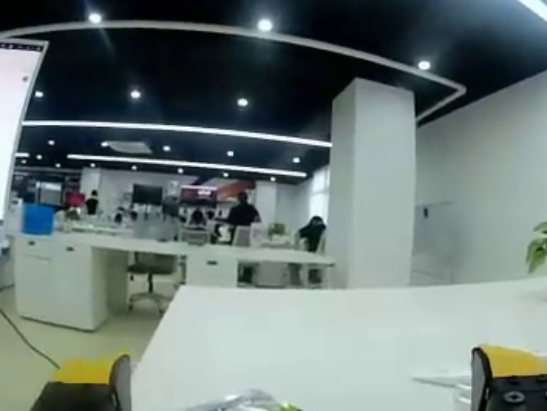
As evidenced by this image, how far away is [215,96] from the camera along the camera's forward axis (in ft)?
13.233

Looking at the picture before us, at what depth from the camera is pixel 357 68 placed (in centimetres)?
309.6

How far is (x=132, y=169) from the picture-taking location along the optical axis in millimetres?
5455

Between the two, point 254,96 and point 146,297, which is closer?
point 146,297

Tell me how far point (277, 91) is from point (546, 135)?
3000mm

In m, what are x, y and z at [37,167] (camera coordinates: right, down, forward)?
(-4.598, -0.726, 5.120)

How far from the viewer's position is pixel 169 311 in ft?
2.494

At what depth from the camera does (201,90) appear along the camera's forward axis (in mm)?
3876

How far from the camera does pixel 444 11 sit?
6.470 feet

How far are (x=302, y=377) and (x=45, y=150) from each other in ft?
22.087

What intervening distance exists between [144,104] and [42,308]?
3.133 meters

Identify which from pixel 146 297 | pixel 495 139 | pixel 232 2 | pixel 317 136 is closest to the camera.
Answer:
pixel 232 2

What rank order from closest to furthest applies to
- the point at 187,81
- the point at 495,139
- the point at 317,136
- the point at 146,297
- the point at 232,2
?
the point at 232,2 < the point at 495,139 < the point at 146,297 < the point at 187,81 < the point at 317,136

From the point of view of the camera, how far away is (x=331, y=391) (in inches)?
15.52

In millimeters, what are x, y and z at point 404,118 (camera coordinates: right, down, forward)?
(1322, -896, 3068)

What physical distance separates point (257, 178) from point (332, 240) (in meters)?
2.714

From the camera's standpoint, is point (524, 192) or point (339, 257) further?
point (339, 257)

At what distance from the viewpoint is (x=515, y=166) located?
241.0 cm

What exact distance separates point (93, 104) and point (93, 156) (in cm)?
140.3

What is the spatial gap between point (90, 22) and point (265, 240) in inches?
112.69

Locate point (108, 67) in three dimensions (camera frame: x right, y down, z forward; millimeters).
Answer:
(-1968, -1616, 3266)

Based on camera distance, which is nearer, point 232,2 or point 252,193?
point 232,2

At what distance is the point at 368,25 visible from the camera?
2376 mm
